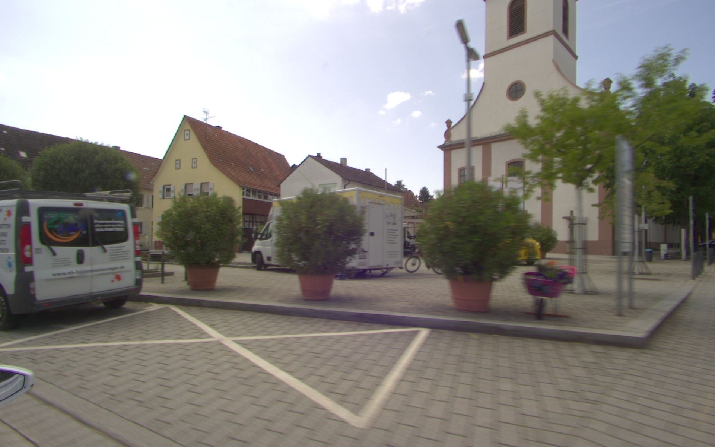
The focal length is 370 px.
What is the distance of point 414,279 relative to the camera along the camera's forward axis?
12044 mm

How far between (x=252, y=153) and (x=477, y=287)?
4076 cm

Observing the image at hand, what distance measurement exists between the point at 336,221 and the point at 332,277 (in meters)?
1.15

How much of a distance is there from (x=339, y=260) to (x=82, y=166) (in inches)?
375

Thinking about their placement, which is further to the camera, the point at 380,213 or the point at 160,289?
the point at 380,213

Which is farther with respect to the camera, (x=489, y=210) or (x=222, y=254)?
(x=222, y=254)

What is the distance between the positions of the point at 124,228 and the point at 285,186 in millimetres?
27068

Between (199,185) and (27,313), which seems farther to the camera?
(199,185)

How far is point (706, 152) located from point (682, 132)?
66.8 ft

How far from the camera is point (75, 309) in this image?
22.3 ft

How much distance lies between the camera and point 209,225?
27.1 feet

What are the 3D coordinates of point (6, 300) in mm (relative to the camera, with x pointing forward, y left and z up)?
(5453, 5248, -1011)

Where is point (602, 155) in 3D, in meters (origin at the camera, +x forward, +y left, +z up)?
(8.73, -5.84, 1.71)

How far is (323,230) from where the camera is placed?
7.09m

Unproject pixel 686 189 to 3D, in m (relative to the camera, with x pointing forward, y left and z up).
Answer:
(23.94, -21.52, 2.60)

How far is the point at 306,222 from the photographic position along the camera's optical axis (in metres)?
6.61

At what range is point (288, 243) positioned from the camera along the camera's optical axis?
269 inches

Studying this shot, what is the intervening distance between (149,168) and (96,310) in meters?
46.3

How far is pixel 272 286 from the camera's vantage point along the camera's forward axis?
9212 mm

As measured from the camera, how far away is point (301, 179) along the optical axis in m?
32.2

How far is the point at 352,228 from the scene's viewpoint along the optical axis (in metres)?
6.99

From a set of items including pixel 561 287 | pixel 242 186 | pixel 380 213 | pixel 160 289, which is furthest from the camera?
pixel 242 186

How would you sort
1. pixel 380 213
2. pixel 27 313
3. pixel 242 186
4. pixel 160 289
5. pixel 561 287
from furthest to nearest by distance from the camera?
pixel 242 186 > pixel 380 213 > pixel 160 289 > pixel 27 313 > pixel 561 287
